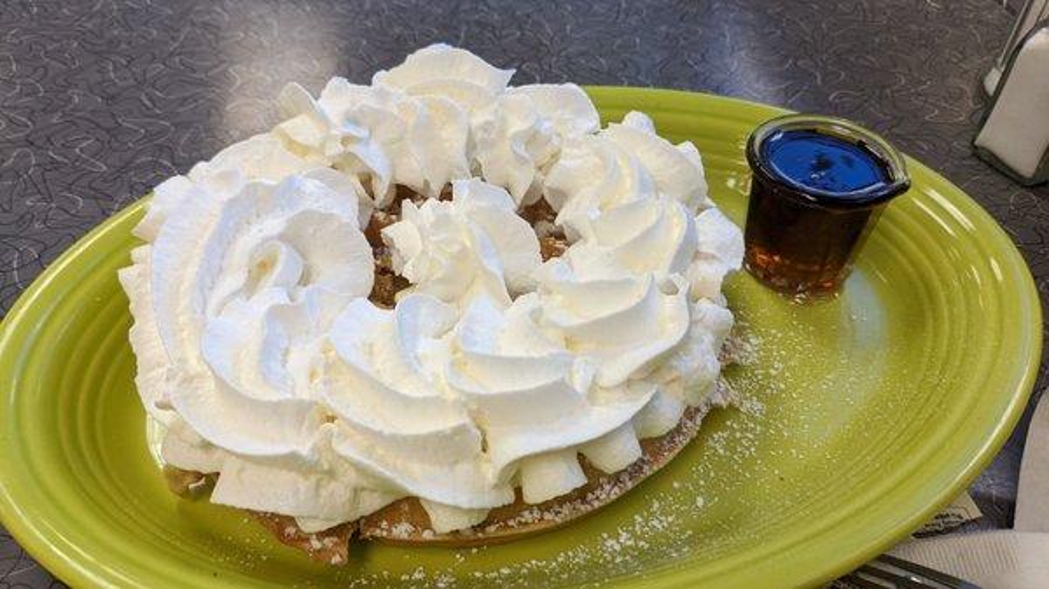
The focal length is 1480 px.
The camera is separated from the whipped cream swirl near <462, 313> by 382 millimetres.
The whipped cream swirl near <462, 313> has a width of 155 millimetres.
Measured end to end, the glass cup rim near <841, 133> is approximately 49 millimetres.
